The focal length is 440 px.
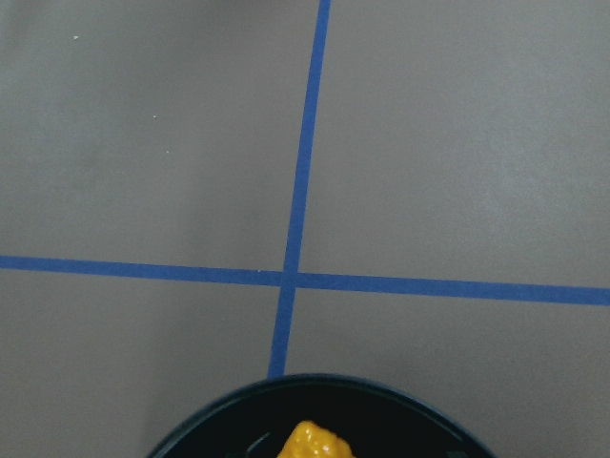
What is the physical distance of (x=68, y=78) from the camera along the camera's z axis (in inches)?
16.25

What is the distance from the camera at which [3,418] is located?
0.29 meters

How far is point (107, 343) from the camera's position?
299 mm

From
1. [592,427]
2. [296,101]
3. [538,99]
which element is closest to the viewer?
[592,427]

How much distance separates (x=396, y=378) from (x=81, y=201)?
275mm

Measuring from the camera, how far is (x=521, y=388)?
24.0 cm

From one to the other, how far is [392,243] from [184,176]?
0.554 feet

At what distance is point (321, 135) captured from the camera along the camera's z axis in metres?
0.34

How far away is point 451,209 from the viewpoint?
290 millimetres

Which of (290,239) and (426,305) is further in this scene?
(290,239)

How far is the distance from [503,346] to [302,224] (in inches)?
5.76

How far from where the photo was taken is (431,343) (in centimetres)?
25.9

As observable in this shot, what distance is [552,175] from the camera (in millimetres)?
285

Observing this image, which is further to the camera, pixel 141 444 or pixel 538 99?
pixel 538 99

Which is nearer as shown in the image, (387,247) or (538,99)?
(387,247)

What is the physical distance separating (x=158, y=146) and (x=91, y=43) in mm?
156

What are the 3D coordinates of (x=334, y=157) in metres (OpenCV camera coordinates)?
(0.021, -0.051, 0.324)

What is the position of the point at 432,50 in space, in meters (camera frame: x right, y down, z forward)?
(0.100, -0.139, 0.345)

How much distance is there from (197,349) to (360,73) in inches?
9.43

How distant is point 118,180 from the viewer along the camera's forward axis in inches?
13.99

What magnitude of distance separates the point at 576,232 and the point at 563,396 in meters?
0.10

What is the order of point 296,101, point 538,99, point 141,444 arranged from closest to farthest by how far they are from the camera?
point 141,444
point 538,99
point 296,101

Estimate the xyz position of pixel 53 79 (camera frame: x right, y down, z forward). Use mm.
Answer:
(-238, -140, 415)
